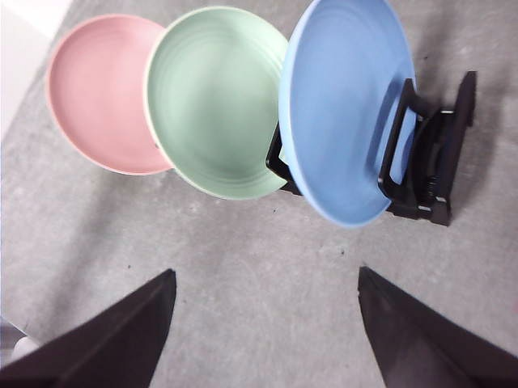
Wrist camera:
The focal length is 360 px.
Query: If this photo were placed immediately to the right of another photo, would the blue plate at 348,62 be closer to the join than to this photo's outer edge?
Result: No
Query: With 12 o'clock as straight ahead, which is closer to the direction of the pink plate at 98,62 for a viewer at the camera looking where it looks: 3 o'clock or 9 o'clock?
Result: 9 o'clock
